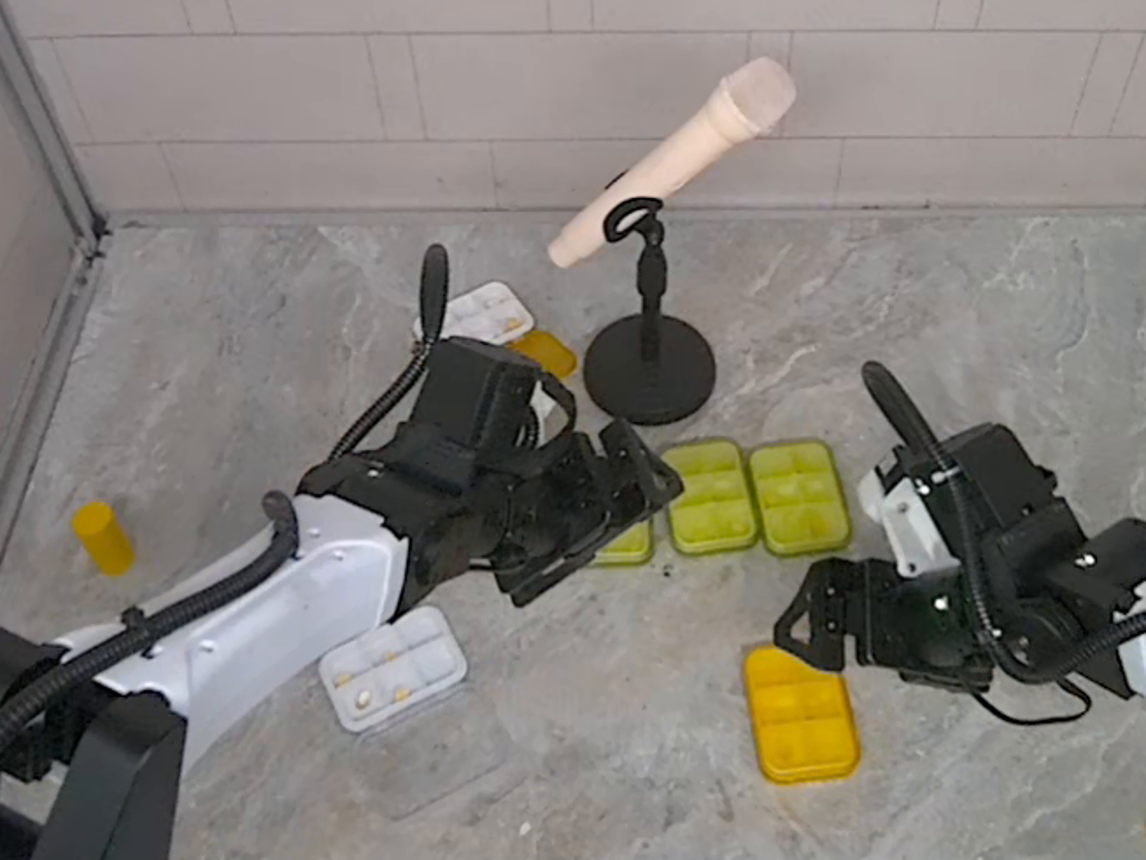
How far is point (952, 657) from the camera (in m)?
0.758
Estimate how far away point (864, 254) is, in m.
1.210
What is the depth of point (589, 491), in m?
0.787
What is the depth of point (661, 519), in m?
1.006
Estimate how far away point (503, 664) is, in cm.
93.6
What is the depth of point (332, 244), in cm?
121.1
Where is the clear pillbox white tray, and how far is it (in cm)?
(410, 701), 90.2 cm
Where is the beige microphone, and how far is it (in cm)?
(664, 165), 91.9 cm
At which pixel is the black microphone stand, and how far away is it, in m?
(654, 366), 1.102 m
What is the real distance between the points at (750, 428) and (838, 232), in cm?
24.8
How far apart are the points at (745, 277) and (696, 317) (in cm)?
7.1
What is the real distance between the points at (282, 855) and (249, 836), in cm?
2.6
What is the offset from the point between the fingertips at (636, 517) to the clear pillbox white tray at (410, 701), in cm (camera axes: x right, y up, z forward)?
-15.8, -13.1, 1.7
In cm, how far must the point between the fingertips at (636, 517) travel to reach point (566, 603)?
12.5
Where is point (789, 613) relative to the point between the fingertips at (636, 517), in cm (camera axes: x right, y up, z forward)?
9.8, -5.3, -5.7
